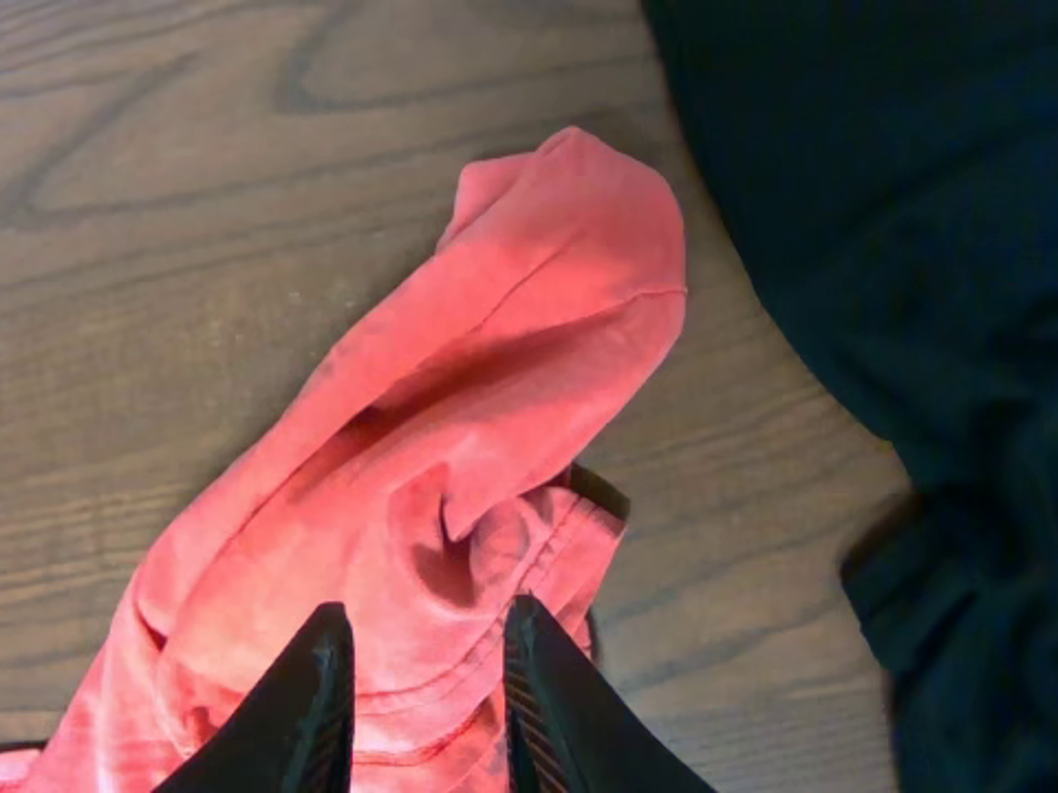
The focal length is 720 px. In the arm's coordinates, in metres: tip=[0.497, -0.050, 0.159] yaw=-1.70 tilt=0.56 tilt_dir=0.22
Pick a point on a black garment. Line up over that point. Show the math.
Black garment: pixel (911, 124)
Going straight down, the gripper lands at: (514, 543)
Gap right in the image ~ 0.129 m
Gap up in the image ~ 0.139 m
Image right, in the arm's axes = (cos(yaw), sin(yaw)) = (cos(-1.70), sin(-1.70)) = (-0.129, -0.992)
Image up, in the arm's axes = (-sin(yaw), cos(yaw)) = (0.992, -0.129)
Move = gap right * image right + gap up * image up = 0.129 * (-0.129, -0.992) + 0.139 * (0.992, -0.129) = (0.121, -0.146) m
New position = tip + move = (0.497, -0.050) + (0.121, -0.146) = (0.618, -0.196) m
Length of the move = sqrt(0.121**2 + (-0.146)**2) = 0.190 m
Already lined up (within 0.02 m)? 0.190 >= 0.02, so no
